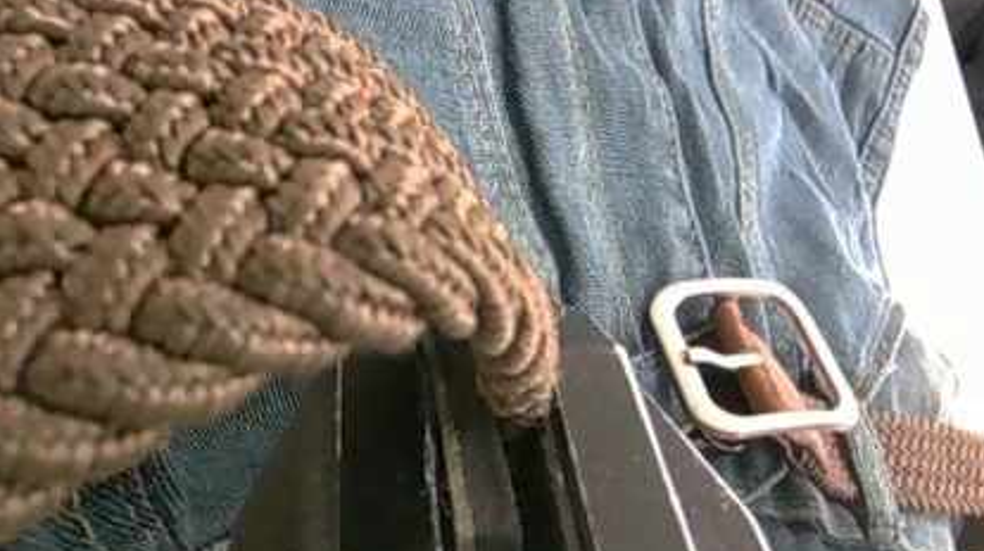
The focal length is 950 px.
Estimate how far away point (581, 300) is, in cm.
21.6
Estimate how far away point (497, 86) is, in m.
0.23
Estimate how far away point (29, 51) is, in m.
0.06
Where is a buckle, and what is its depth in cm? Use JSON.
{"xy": [721, 423], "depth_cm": 22.0}
